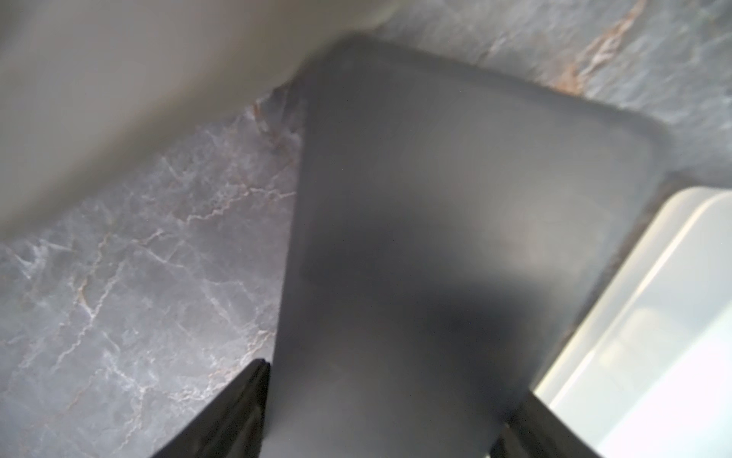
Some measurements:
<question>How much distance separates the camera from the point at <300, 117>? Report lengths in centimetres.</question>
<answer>roughly 7.8 centimetres</answer>
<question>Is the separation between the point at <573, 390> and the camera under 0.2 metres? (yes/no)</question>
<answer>yes</answer>
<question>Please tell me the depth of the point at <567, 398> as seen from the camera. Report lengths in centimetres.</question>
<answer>roughly 9.6 centimetres</answer>
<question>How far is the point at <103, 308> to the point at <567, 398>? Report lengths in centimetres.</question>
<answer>roughly 19.9 centimetres</answer>
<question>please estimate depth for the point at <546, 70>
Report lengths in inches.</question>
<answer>roughly 2.6 inches</answer>
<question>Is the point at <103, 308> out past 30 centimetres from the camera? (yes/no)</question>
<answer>no</answer>
